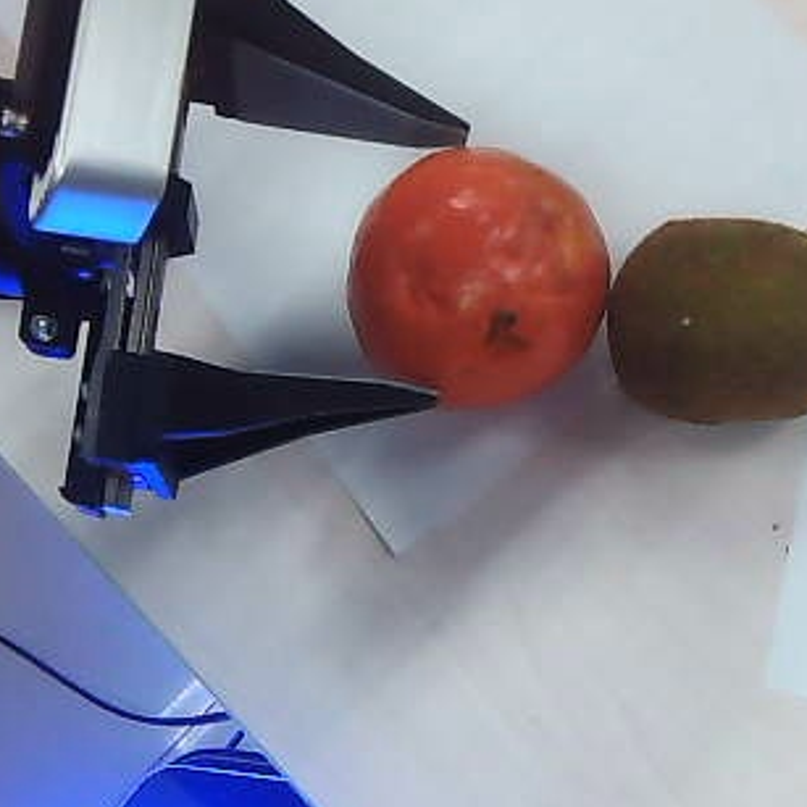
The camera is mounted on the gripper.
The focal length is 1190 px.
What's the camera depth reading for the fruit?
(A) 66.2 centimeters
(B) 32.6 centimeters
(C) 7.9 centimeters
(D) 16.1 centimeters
B
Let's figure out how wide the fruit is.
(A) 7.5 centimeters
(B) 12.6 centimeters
A
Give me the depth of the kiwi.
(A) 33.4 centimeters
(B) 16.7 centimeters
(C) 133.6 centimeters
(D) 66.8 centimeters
A
